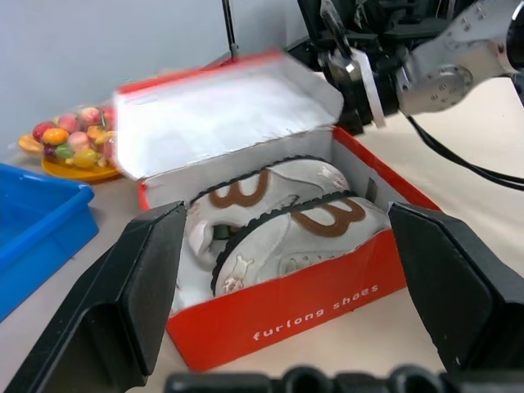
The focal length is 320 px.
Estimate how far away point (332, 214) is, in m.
0.245
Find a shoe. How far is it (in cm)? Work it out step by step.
Pixel: (290, 239)
Edges: (217, 264), (379, 209)
Size in pixels = √((379 − 217)² + (264 − 209)²) = 171 px
Actual size ≈ 13.4 cm
Depth = focal length × actual size / size in pixels = 320 × 13.4 / 171 = 25.1 cm
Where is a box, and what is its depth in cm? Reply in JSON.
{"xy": [226, 122], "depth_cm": 32.7}
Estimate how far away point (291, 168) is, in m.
0.291
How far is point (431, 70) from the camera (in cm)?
29.3
